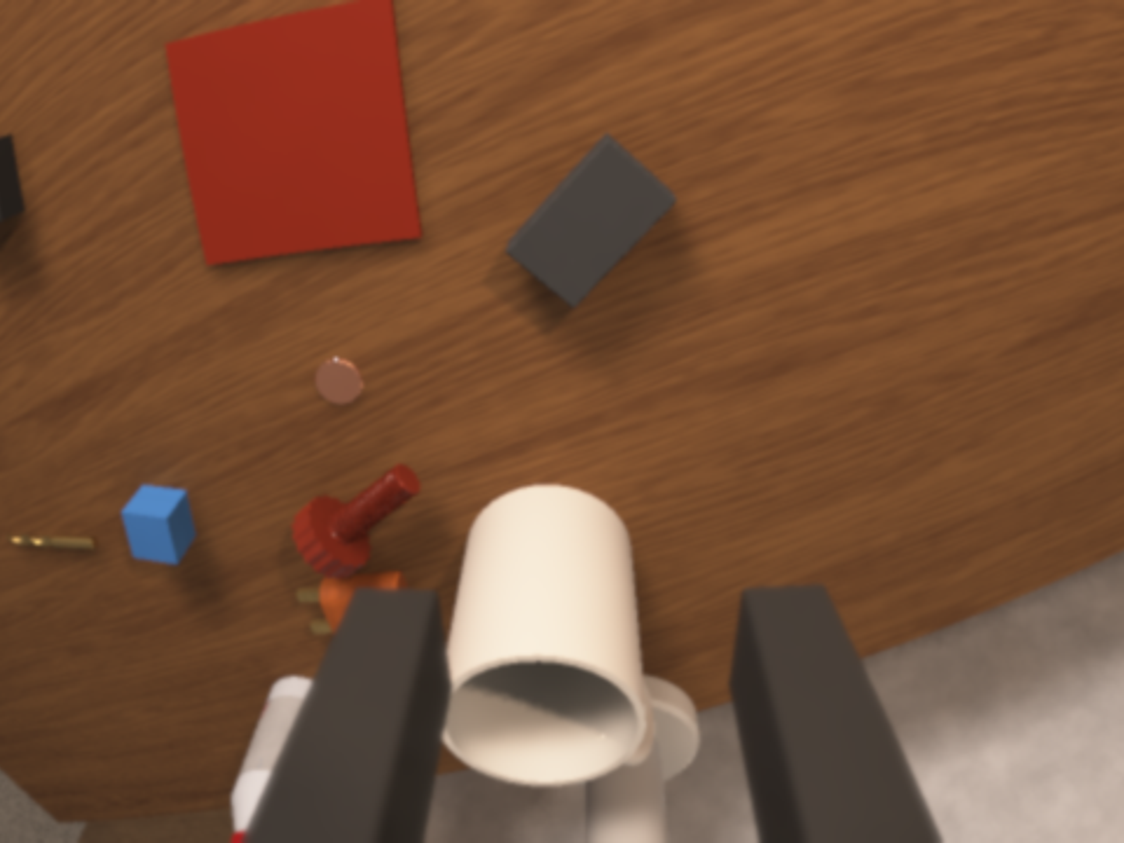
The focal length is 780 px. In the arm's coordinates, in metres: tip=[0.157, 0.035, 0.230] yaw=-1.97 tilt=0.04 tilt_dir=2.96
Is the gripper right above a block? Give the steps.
Block: pixel (591, 221)
Spot straight below the gripper: (581, 200)
Offset right in the image ≈ 0.003 m
Offset up in the image ≈ -0.008 m
Image right, in the arm's axes = (cos(yaw), sin(yaw)) = (cos(-1.97), sin(-1.97)) = (-0.389, -0.921)
Image up, in the arm's axes = (-sin(yaw), cos(yaw)) = (0.921, -0.389)
Move = offset right × image right + offset up × image up = 0.003 × (-0.389, -0.921) + (-0.008) × (0.921, -0.389) = (-0.009, 0.000) m
Target = tip + move = (0.157, 0.035) + (-0.009, 0.000) = (0.148, 0.035) m
Distance to move = √((-0.009)² + 0.000²) = 0.009 m
Lined up (within 0.02 m)? 0.009 < 0.02, so yes
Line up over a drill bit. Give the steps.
Drill bit: pixel (55, 542)
Spot straight below the gripper: (581, 200)
Offset right in the image ≈ -0.301 m
Offset up in the image ≈ -0.171 m
Image right, in the arm's axes = (cos(yaw), sin(yaw)) = (cos(-1.97), sin(-1.97)) = (-0.389, -0.921)
Image up, in the arm's axes = (-sin(yaw), cos(yaw)) = (0.921, -0.389)
Move = offset right × image right + offset up × image up = -0.301 × (-0.389, -0.921) + (-0.171) × (0.921, -0.389) = (-0.040, 0.344) m
Target = tip + move = (0.157, 0.035) + (-0.040, 0.344) = (0.117, 0.379) m
Distance to move = √((-0.040)² + 0.344²) = 0.346 m
Lined up already (within 0.02 m)? 0.346 ≥ 0.02, so no
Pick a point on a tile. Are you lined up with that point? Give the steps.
Tile: pixel (296, 132)
Spot straight below the gripper: (581, 200)
Offset right in the image ≈ -0.111 m
Offset up in the image ≈ 0.030 m
Image right, in the arm's axes = (cos(yaw), sin(yaw)) = (cos(-1.97), sin(-1.97)) = (-0.389, -0.921)
Image up, in the arm's axes = (-sin(yaw), cos(yaw)) = (0.921, -0.389)
Move = offset right × image right + offset up × image up = -0.111 × (-0.389, -0.921) + 0.030 × (0.921, -0.389) = (0.071, 0.091) m
Target = tip + move = (0.157, 0.035) + (0.071, 0.091) = (0.228, 0.126) m
Distance to move = √(0.071² + 0.091²) = 0.115 m
Lined up (within 0.02 m)? 0.115 ≥ 0.02, so no
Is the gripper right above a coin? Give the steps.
Coin: pixel (338, 380)
Spot straight below the gripper: (581, 200)
Offset right in the image ≈ -0.107 m
Offset up in the image ≈ -0.079 m
Image right, in the arm's axes = (cos(yaw), sin(yaw)) = (cos(-1.97), sin(-1.97)) = (-0.389, -0.921)
Image up, in the arm's axes = (-sin(yaw), cos(yaw)) = (0.921, -0.389)
Move = offset right × image right + offset up × image up = -0.107 × (-0.389, -0.921) + (-0.079) × (0.921, -0.389) = (-0.031, 0.129) m
Target = tip + move = (0.157, 0.035) + (-0.031, 0.129) = (0.126, 0.164) m
Distance to move = √((-0.031)² + 0.129²) = 0.133 m
Lined up (within 0.02 m)? 0.133 ≥ 0.02, so no
